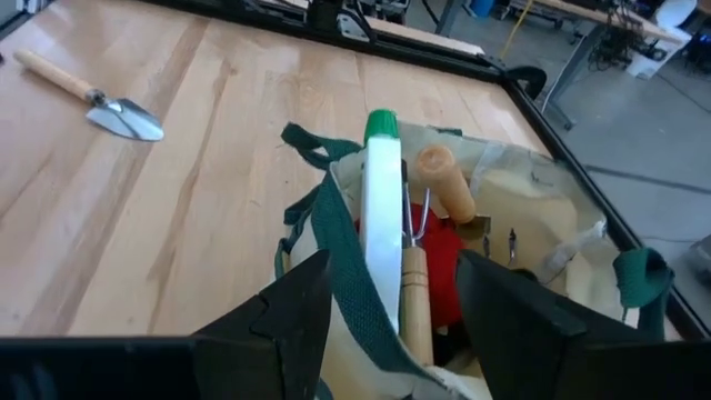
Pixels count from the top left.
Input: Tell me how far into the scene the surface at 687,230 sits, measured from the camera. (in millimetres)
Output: It's 2226 millimetres away.
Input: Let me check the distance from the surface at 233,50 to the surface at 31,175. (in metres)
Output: The distance is about 0.314 metres.
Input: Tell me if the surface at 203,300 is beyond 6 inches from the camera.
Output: Yes.
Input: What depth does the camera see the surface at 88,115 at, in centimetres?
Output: 35.0 centimetres.
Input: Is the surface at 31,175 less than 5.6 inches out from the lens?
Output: No.
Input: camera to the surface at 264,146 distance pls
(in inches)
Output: Looks like 15.6 inches.
